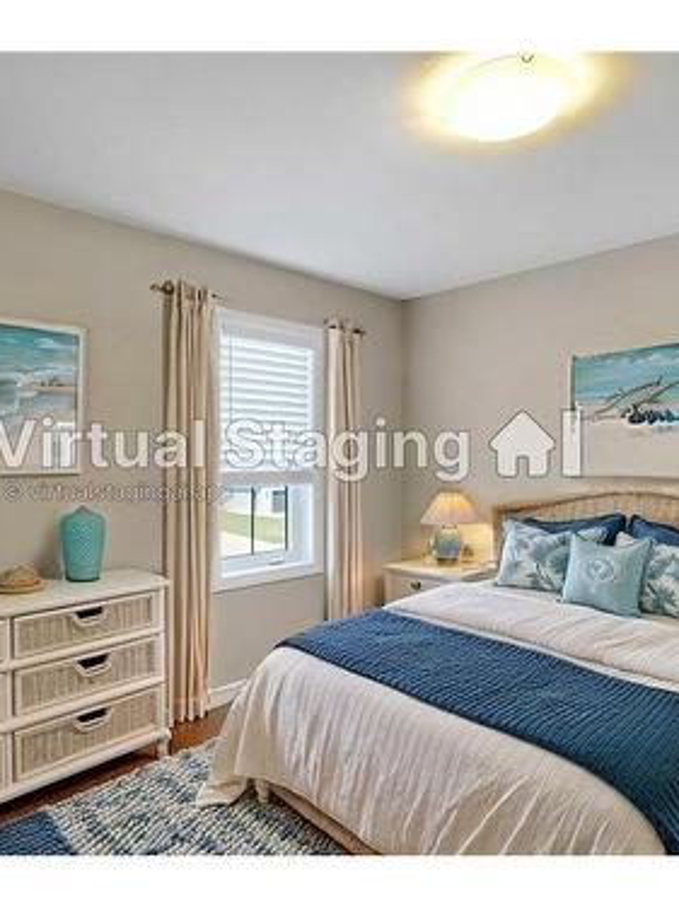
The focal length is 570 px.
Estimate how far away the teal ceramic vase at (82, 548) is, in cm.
247.3
